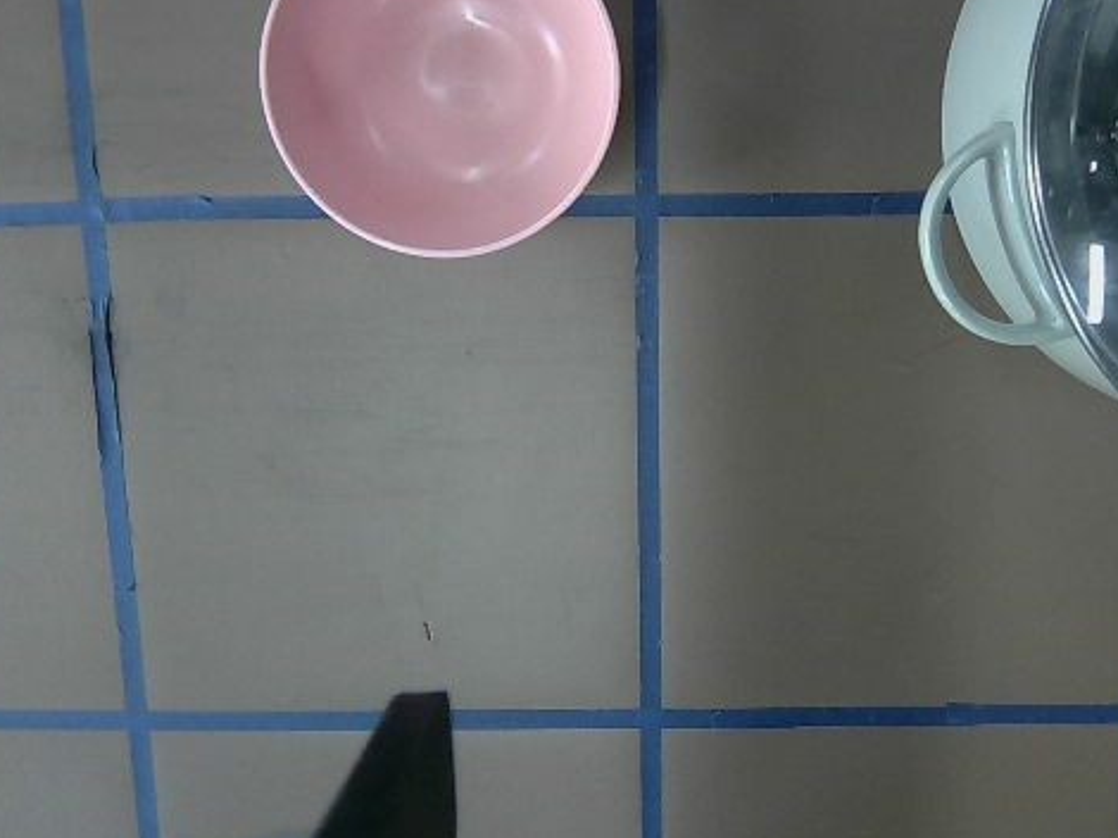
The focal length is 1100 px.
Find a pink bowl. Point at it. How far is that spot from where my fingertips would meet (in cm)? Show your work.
Where the fingertips would meet: pixel (781, 715), depth ≈ 16.0 cm
Pink bowl: pixel (438, 74), depth ≈ 45.7 cm
Forward = object depth - fingertip depth = 45.7 - 16.0 = 29.7 cm
Right of the fingertips ≈ -12.0 cm
Down from the fingertips ≈ -15.8 cm
Total distance = sqrt(forward^2 + right^2 + down^2) = sqrt(29.7^2 + (-12.0)^2 + (-15.8)^2) = 35.7 cm
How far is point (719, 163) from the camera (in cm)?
47.2
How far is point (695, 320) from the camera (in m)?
0.483
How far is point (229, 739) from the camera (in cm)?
51.7
